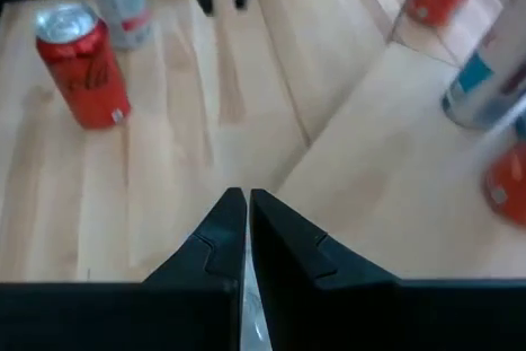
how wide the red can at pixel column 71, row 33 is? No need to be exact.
approximately 57 millimeters
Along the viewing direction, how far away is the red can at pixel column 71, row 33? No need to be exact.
approximately 313 millimeters
